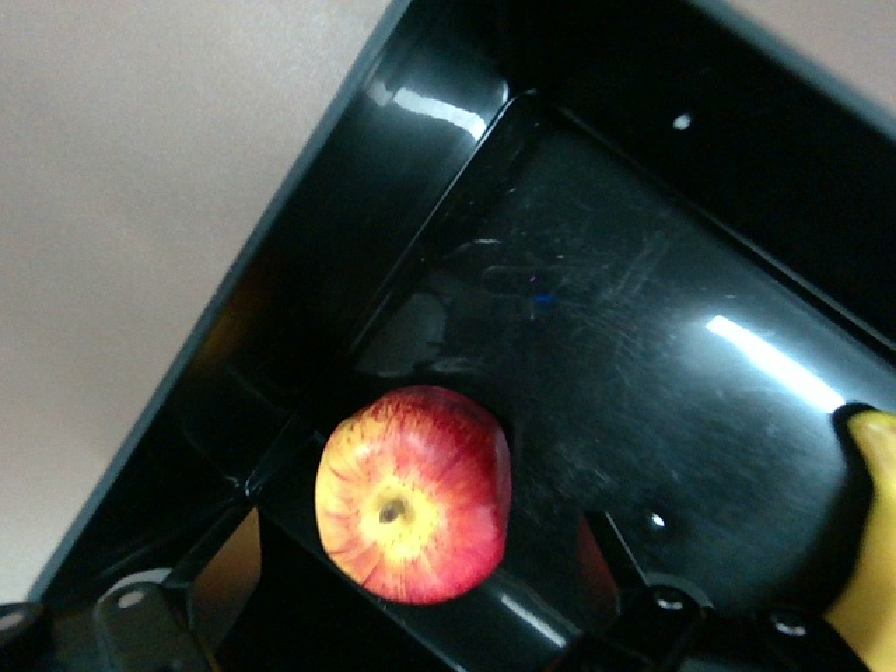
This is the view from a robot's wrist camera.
For the TCP to reach the banana at (860, 615), what translation is needed in the TCP frame, in cm?
Right by 15 centimetres, down by 4 centimetres and forward by 2 centimetres
wrist camera: gripper needs up or down to point at the apple at (412, 489)?
Up
